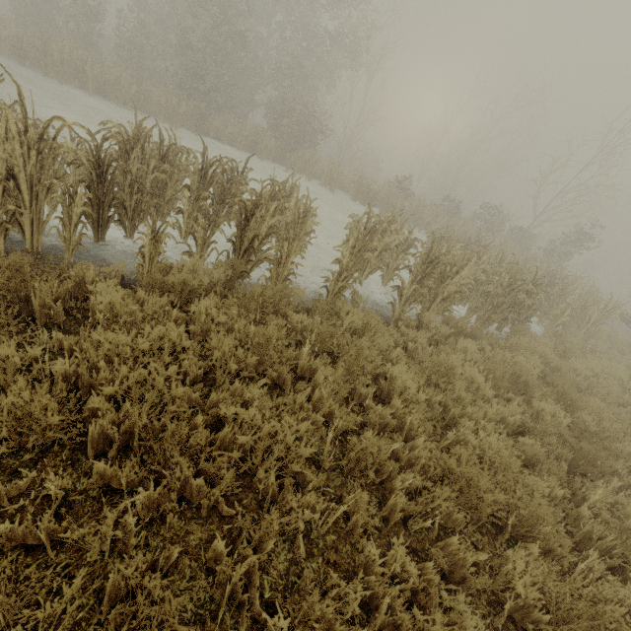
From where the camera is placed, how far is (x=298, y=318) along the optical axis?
5.10 meters

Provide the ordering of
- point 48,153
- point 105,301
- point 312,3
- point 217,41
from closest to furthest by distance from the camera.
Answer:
point 105,301 < point 48,153 < point 217,41 < point 312,3

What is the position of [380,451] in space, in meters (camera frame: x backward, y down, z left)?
(-3.35, 1.44, -0.69)

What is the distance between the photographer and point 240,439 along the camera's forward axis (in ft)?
8.42

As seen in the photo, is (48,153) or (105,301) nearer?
(105,301)

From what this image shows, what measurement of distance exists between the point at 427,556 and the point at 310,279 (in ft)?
18.8

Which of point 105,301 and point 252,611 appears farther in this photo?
point 105,301

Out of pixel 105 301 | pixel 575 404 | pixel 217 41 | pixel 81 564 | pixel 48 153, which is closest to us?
pixel 81 564

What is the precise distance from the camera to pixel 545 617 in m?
2.57

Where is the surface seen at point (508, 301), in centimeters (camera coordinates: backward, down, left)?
(-799, -36, -488)

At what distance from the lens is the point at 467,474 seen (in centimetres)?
313

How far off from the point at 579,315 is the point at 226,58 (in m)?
23.9

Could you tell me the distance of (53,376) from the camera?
120 inches

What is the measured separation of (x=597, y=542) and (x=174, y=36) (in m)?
32.4

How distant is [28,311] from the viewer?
349cm

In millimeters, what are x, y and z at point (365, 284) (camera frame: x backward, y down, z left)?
(-8727, -859, -1377)

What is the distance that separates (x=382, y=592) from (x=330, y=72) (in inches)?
1099

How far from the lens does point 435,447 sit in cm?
396

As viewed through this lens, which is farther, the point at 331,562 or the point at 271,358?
the point at 271,358

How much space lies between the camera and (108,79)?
17172mm

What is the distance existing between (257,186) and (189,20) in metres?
20.2

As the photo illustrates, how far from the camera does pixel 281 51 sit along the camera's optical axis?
2253 centimetres

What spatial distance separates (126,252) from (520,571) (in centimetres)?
662
